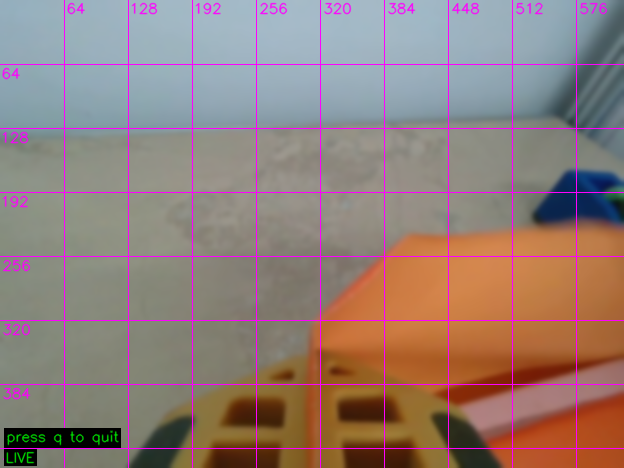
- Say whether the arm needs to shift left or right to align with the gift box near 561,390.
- right
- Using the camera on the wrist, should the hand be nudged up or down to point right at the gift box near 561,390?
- down
